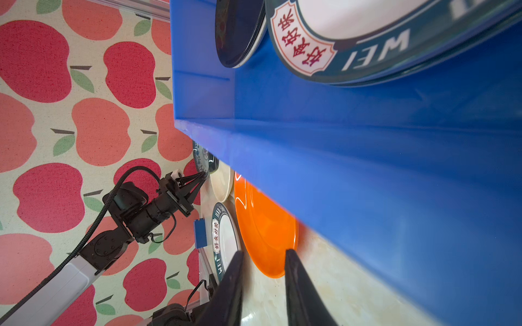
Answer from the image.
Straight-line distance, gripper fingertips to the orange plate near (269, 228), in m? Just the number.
0.136

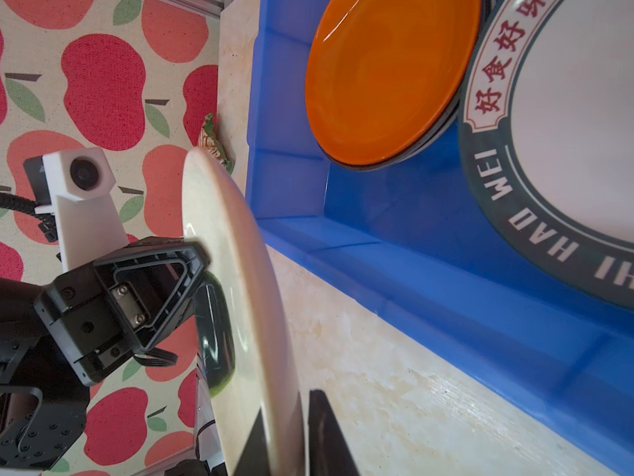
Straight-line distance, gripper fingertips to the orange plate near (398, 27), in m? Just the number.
0.257

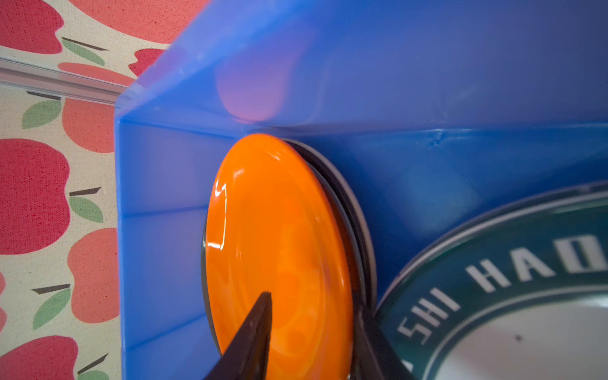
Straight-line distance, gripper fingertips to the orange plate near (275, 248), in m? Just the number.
0.058

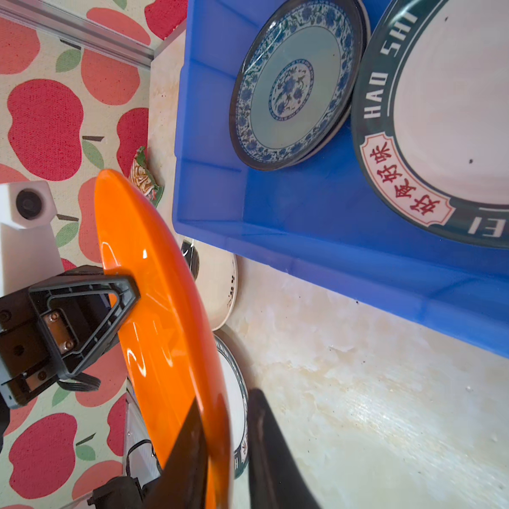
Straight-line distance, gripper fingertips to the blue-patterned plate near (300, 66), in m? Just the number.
0.282

